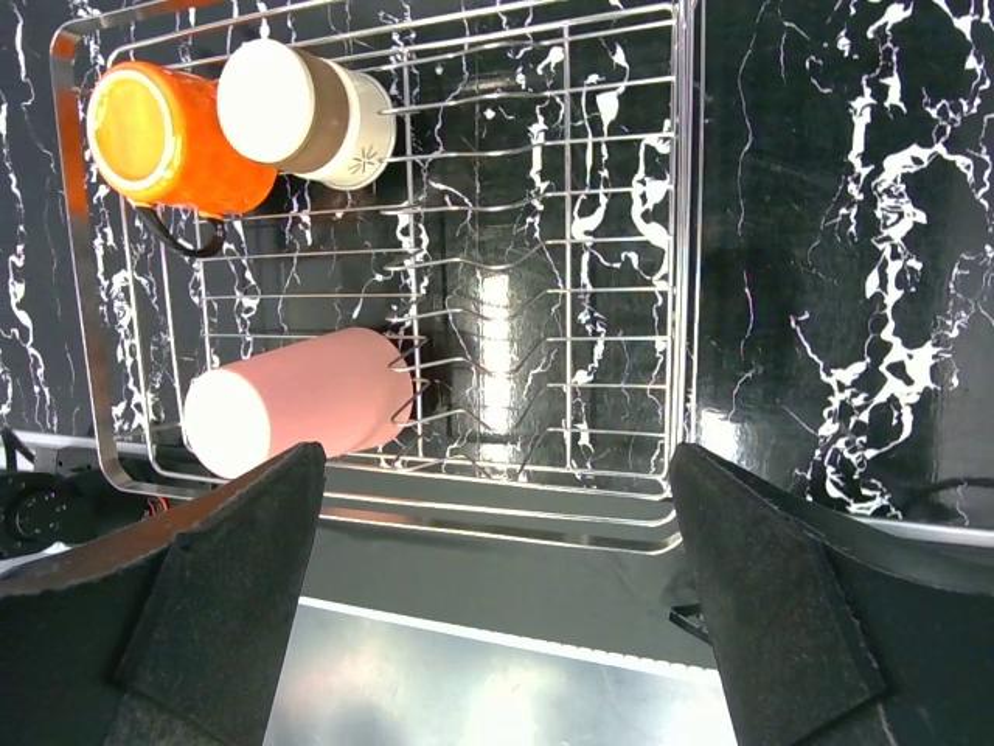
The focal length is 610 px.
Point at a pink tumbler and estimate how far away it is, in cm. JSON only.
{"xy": [330, 389], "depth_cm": 35.3}
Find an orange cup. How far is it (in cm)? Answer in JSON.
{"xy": [160, 148], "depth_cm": 36.6}
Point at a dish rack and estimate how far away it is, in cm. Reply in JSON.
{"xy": [519, 247], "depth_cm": 41.8}
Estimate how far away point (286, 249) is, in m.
0.48
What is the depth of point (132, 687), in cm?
7.3
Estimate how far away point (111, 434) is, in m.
0.43
